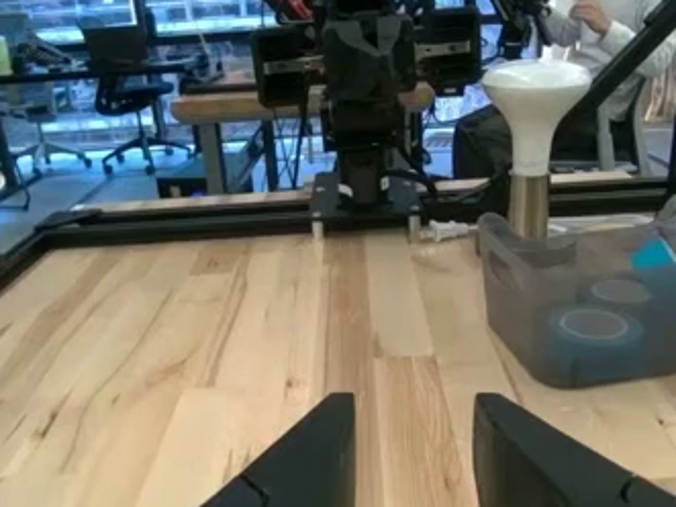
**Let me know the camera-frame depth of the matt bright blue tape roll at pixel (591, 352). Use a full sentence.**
The matt bright blue tape roll at pixel (591, 352) is at a depth of 0.416 m.

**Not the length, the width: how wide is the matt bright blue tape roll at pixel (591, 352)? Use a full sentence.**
The estimated width of the matt bright blue tape roll at pixel (591, 352) is 0.062 m.

